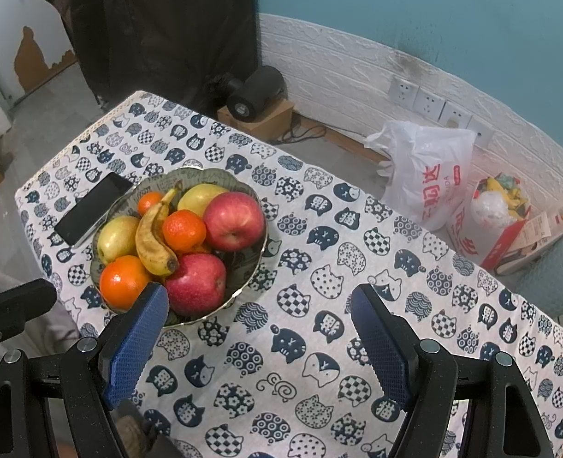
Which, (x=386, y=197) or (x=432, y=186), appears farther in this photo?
(x=386, y=197)

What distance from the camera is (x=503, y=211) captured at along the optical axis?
527mm

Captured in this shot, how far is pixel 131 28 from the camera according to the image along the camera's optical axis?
508 millimetres

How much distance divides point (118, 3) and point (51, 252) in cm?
58.4

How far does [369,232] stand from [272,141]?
73.2 centimetres

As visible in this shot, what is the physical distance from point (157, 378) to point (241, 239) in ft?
0.64

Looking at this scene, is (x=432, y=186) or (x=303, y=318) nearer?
(x=303, y=318)

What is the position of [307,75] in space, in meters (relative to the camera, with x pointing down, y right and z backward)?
(-0.527, 0.099, -0.878)

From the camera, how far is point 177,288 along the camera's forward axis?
27.7 cm

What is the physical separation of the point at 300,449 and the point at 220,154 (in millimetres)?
450

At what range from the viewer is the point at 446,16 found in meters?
0.46

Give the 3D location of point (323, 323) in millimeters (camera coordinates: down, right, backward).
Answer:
(110, 50, -317)

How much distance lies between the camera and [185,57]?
2.239 feet

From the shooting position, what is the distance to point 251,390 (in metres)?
0.27

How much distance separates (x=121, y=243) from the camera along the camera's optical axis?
0.32 metres

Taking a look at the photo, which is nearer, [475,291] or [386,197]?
[475,291]

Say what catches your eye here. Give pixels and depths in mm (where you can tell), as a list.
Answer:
- rubbish bin (558, 276)
- banana (150, 239): 290 mm
- black phone (92, 209): 407 mm
- patterned bowl (247, 274): 311 mm

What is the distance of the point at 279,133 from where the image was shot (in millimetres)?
1014
